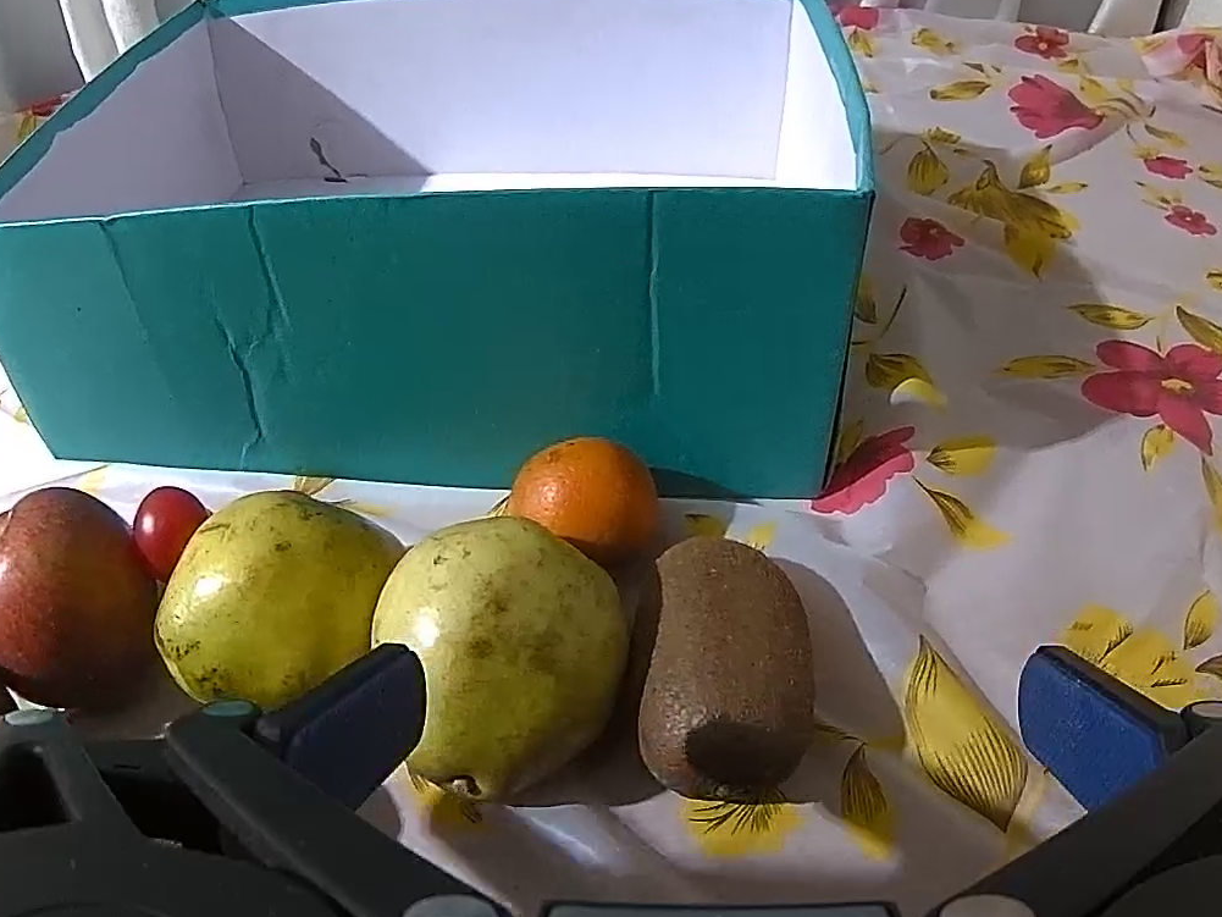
For a person facing the camera, which one is on their right, the kiwi or the red apple? Answer: the red apple
If this photo were rotated a quarter turn clockwise, which part would the red apple end up in, top or bottom? Answer: top
Is more or less of the flowered cloth at x=1196, y=371 found on the photo's right half than on its left half? Answer: more
